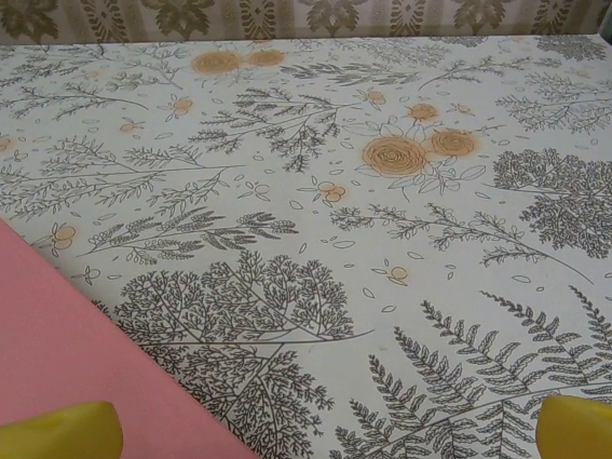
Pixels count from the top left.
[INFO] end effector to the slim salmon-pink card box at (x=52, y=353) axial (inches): 2.0
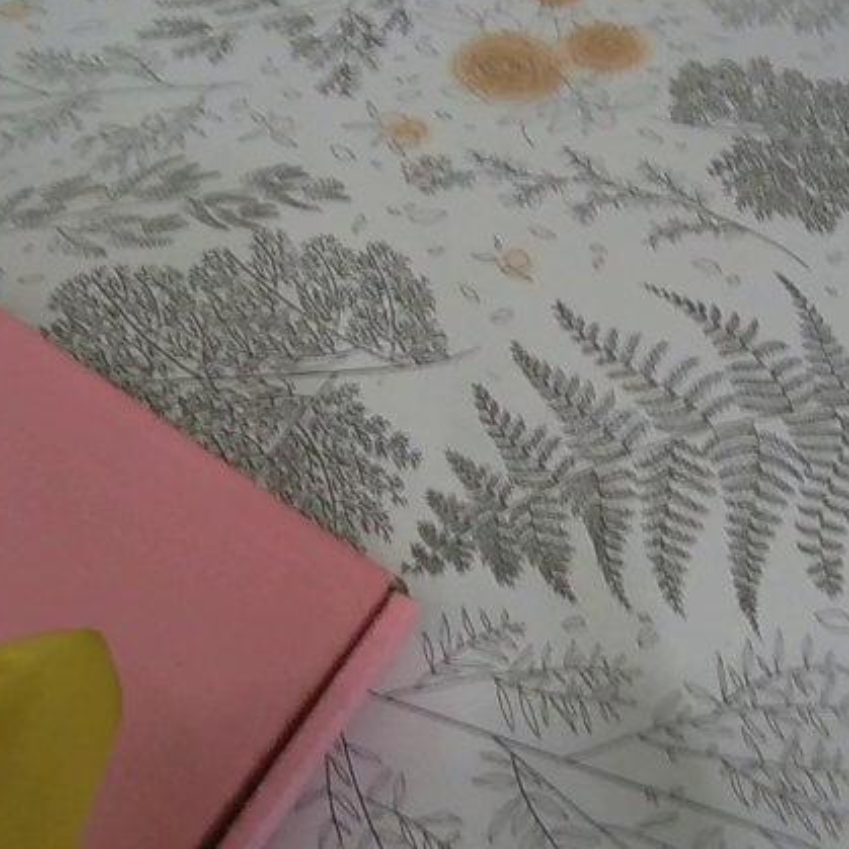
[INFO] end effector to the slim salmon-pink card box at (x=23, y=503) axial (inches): 2.4
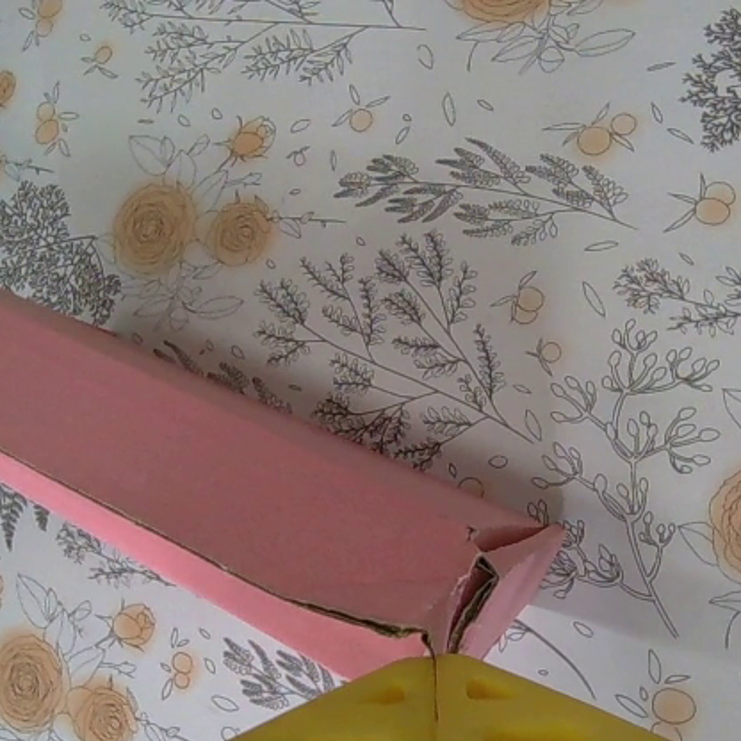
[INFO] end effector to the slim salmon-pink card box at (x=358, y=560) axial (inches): 0.9
